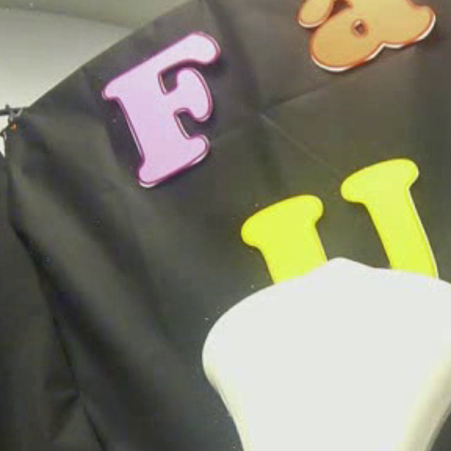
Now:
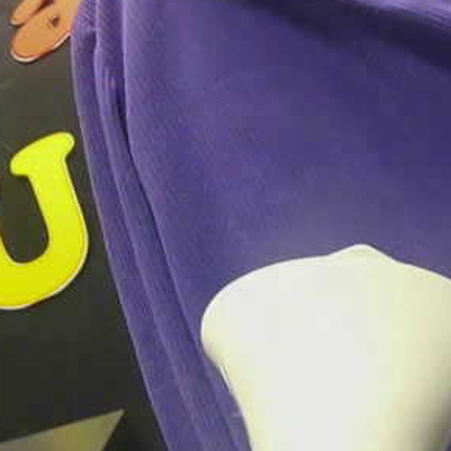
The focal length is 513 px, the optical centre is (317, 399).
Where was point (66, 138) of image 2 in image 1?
[409, 168]
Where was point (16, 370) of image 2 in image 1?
hidden
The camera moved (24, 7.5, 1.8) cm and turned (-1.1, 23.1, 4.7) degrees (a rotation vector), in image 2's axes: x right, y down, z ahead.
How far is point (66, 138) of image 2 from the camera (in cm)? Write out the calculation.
Match in image 1: (409, 168)
Lens distortion: too large to triangulate
Depth ≈ 69.1 cm
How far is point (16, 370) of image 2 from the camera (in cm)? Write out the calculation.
Match in image 1: hidden, so can't triangulate
Depth ≈ 82.2 cm
